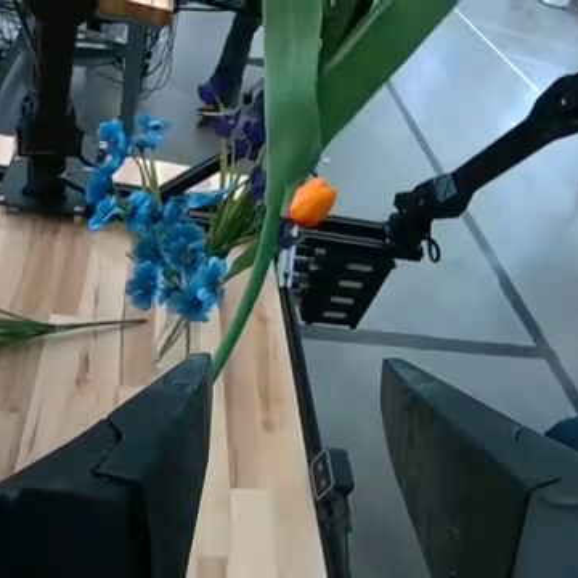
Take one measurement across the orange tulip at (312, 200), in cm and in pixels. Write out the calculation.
True size ≈ 4.1 cm
Edge pixels: (299, 223), (325, 180)
Size in the image = √((325 − 299)² + (223 − 180)²) = 50 px
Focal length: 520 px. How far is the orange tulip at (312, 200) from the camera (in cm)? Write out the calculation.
Distance from the camera = focal length × true size / size in the image = 520 × 4.1 / 50 = 42.6 cm
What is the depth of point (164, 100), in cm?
276.2
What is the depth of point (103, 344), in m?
0.646
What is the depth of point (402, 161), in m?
3.156
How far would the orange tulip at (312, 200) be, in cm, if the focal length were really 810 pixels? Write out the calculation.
Distance from the camera = focal length × true size / size in the image = 810 × 4.1 / 50 = 66.4 cm
